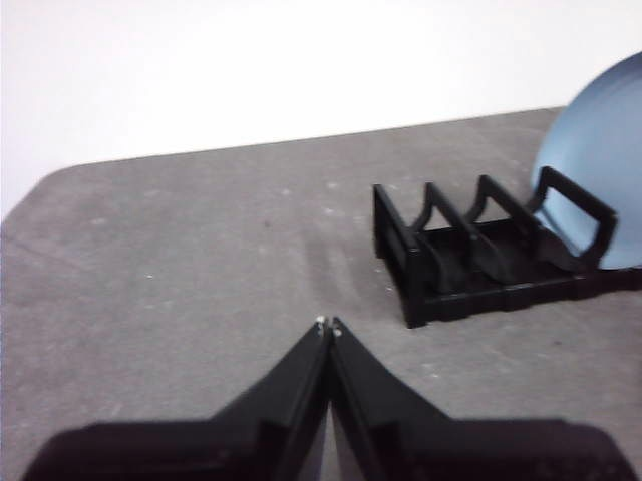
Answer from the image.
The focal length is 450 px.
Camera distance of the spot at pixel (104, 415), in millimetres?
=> 323 mm
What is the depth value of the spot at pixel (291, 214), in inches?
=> 21.9 in
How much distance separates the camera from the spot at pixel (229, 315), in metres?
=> 0.405 m
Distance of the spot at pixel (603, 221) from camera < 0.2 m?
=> no
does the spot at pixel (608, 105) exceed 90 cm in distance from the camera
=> no
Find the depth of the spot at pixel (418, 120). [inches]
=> 31.4 in
